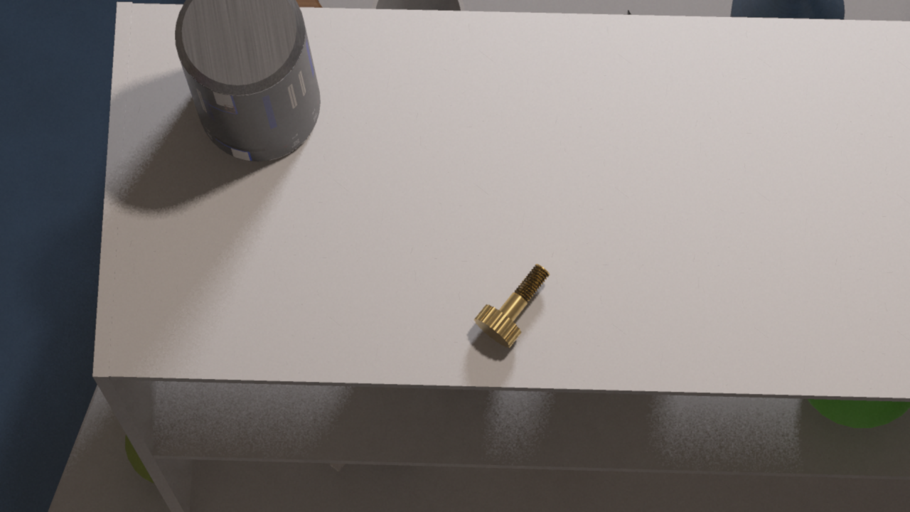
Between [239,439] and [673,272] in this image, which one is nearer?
[673,272]

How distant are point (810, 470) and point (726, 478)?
0.207 metres

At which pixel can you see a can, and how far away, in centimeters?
(249, 75), 169.6 centimeters

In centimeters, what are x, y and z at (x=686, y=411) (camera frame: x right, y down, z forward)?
(13.5, 9.1, 197.3)

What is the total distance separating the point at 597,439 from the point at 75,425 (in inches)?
49.38

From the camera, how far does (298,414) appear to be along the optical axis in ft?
6.496

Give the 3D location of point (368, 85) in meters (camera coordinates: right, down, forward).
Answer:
(-0.047, -0.092, 1.821)

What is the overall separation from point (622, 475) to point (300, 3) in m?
0.439

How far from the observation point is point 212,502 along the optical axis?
217.2 centimetres

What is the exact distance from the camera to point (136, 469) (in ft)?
7.739

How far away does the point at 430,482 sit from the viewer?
2.171 m

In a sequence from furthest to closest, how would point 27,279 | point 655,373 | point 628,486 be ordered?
point 27,279
point 628,486
point 655,373

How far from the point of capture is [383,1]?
2.394m

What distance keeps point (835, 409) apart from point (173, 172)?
40.6cm

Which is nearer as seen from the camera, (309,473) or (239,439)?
(239,439)

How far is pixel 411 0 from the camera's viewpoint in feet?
7.945

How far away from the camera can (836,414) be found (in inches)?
75.82

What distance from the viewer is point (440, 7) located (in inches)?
95.44
